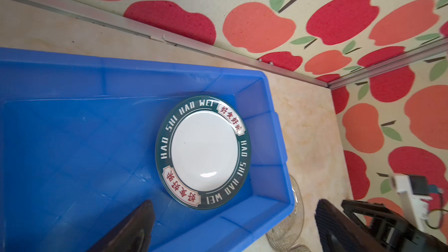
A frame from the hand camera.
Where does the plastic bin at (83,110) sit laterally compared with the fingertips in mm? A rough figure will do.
left by 205
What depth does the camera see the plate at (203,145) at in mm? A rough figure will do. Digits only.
303
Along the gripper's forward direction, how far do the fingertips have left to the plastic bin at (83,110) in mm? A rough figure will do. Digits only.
146
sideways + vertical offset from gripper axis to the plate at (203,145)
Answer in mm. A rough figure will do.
left by 55 and down by 99
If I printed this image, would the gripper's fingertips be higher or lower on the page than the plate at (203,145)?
lower
